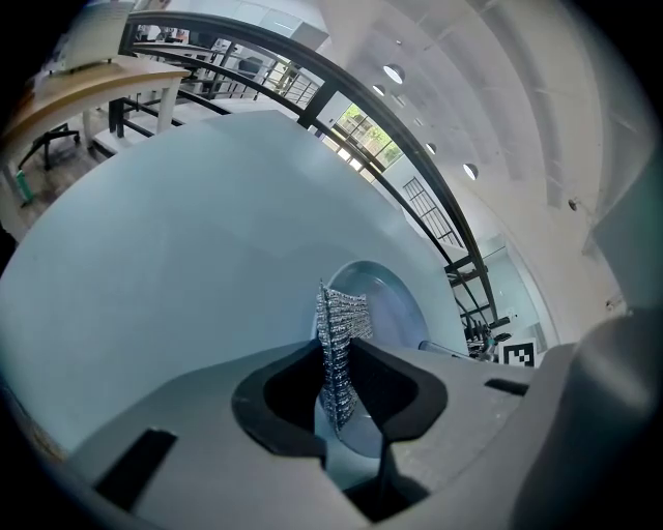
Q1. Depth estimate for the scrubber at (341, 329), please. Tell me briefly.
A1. Its depth is about 9.5 cm.

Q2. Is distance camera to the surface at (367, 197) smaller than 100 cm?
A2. yes

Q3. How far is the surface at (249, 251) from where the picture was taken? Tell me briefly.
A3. It's roughly 14.9 cm from the lens.

